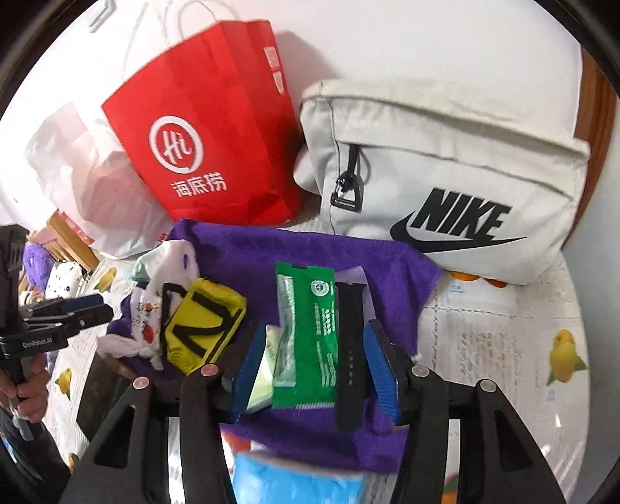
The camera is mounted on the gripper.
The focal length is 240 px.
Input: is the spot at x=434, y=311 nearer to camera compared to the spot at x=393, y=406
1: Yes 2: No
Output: 2
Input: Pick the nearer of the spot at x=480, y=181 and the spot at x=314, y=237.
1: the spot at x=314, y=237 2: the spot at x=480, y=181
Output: 2
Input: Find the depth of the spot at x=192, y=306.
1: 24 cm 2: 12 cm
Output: 1
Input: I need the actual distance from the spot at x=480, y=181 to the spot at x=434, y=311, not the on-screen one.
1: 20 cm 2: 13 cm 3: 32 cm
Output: 2
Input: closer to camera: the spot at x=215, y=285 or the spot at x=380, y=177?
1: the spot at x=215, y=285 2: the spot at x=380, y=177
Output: 2
